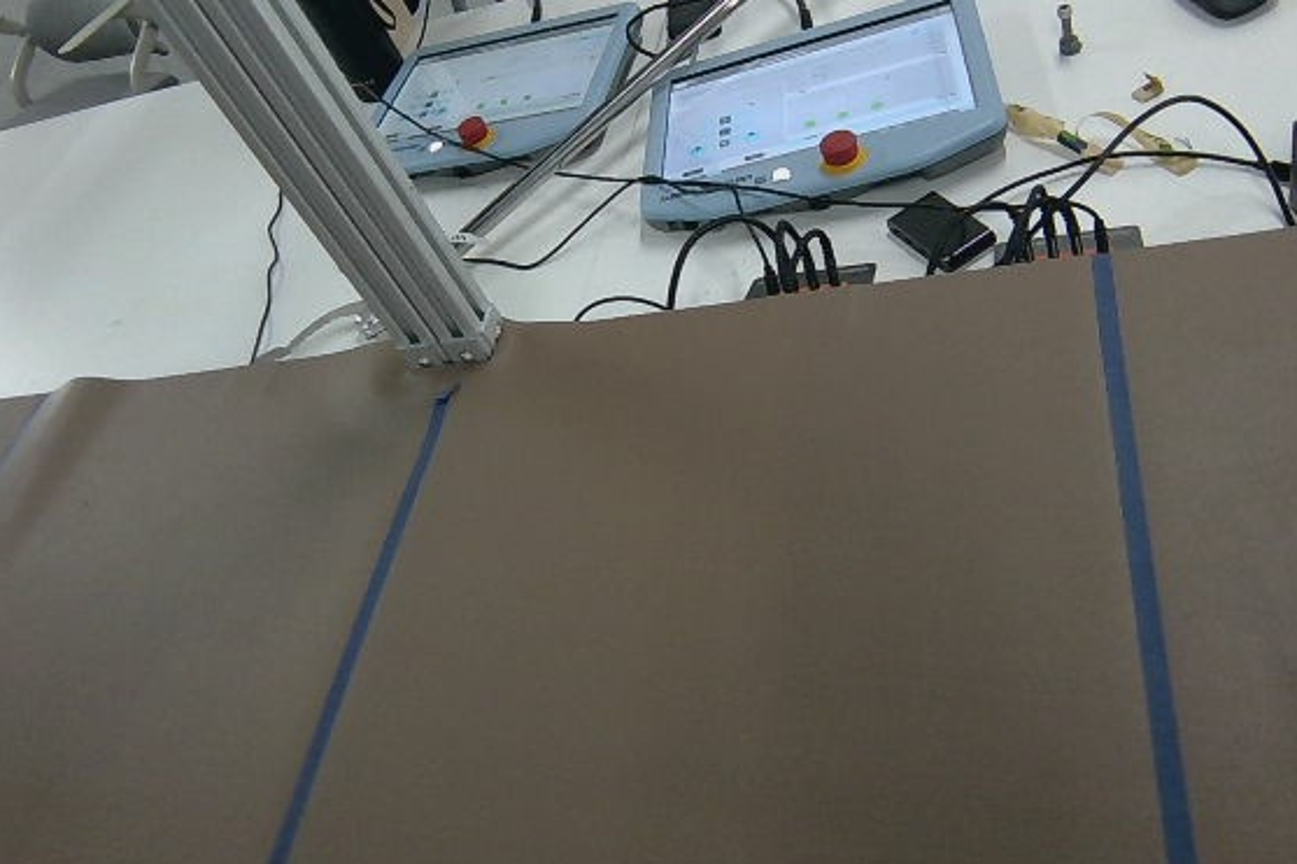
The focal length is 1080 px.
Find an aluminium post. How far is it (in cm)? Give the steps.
Location: (273, 82)
Endpoints: (205, 86), (305, 21)
Span in pixels = √((305 − 205)² + (86 − 21)²) = 119 px
Physical span ≈ 6.3 cm
Depth = focal length × physical span ÷ span in pixels = 1080 × 6.3 ÷ 119 = 57.2 cm
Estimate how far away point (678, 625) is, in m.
0.521
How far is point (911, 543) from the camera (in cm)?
50.7
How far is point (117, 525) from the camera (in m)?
0.722
